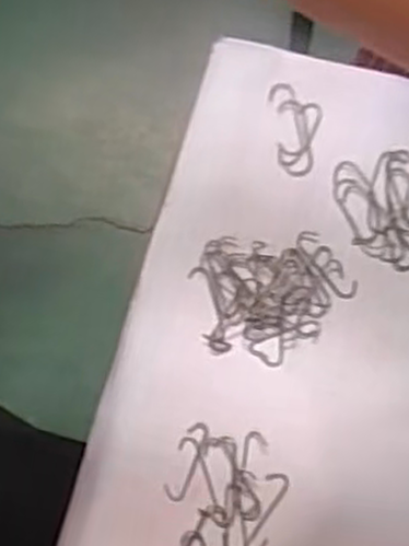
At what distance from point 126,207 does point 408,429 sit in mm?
958

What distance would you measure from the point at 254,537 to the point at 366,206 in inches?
7.40

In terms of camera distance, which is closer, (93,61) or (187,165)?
(187,165)

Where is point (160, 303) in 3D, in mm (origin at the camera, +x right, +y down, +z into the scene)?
(-23, 16, 445)

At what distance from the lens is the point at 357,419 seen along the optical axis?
422 mm

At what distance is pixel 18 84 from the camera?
1438 millimetres

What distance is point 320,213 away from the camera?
467 mm

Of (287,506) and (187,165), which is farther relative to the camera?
(187,165)

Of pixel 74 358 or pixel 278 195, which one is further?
pixel 74 358

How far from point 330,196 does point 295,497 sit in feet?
0.538

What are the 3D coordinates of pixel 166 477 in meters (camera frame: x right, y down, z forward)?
(-0.019, 0.101, 0.414)

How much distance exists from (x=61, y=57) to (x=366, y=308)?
1.117 metres

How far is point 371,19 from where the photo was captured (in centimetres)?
13.6

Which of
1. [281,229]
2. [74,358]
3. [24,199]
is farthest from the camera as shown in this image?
[24,199]

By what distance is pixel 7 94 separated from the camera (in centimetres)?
143.8

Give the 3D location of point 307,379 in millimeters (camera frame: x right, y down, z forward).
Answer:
(53, 54, 432)

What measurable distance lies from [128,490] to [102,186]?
3.224 feet

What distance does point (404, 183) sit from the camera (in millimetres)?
474

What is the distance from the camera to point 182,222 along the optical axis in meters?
0.461

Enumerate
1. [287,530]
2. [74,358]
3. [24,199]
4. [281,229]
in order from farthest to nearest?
[24,199] → [74,358] → [281,229] → [287,530]

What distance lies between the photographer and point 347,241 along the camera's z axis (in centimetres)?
46.1

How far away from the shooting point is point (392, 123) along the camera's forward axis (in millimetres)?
486

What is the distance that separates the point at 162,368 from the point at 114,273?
2.672 ft
